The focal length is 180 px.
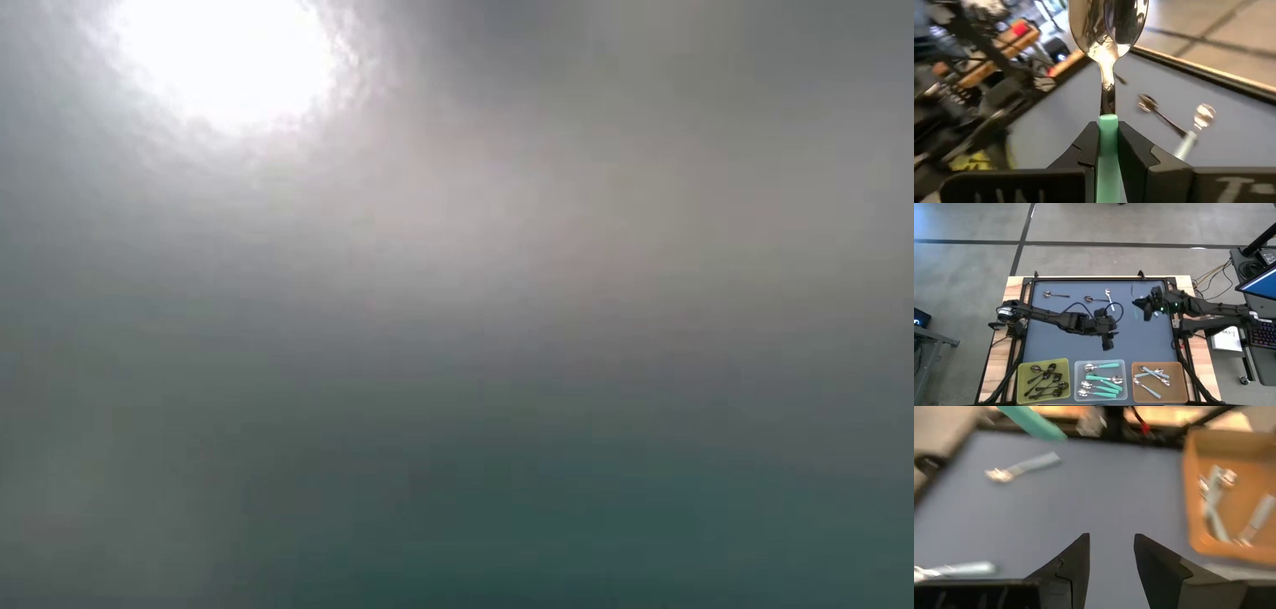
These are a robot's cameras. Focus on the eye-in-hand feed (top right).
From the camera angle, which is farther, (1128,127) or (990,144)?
(990,144)

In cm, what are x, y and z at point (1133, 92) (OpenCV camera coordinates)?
(10.9, -2.5, 51.3)

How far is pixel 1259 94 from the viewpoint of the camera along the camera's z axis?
34.7 centimetres

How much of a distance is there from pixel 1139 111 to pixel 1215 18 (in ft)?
7.108

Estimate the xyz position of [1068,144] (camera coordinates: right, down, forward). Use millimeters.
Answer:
(-70, 114, 491)

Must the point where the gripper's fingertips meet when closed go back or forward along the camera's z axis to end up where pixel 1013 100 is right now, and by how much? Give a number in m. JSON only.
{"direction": "forward", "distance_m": 0.108}

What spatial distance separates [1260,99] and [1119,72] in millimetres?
363

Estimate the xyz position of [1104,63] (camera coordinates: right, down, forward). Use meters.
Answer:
(0.006, -0.021, 0.102)

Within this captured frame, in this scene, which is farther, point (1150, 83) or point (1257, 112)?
point (1150, 83)

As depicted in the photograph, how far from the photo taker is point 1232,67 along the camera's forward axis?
4.840 feet

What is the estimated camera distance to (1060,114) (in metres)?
0.601

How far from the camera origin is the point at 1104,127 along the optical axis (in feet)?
0.319

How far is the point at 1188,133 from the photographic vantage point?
36.0 cm

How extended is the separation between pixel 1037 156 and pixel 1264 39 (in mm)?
1995

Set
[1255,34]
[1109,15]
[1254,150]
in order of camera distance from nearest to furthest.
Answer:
[1109,15], [1254,150], [1255,34]

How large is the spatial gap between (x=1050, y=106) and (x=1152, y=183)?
0.627 meters

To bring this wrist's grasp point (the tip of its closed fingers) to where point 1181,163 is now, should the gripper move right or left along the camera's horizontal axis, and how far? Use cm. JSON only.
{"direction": "right", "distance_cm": 1.9}

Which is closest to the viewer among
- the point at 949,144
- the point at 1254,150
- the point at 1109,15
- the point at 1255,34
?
the point at 1109,15

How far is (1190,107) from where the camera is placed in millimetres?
399

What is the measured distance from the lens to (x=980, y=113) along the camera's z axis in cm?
20.3

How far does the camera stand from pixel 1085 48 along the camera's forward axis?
0.101m

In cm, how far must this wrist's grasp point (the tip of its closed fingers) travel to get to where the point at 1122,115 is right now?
37.0

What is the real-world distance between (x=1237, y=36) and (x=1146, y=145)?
2154 mm

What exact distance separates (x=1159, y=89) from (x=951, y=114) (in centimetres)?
42.9

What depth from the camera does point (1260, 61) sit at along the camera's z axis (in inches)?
54.98

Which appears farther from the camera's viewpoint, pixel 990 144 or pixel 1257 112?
pixel 1257 112

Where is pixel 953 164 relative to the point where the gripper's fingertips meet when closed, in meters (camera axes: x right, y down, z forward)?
(-0.158, 0.047, 0.082)
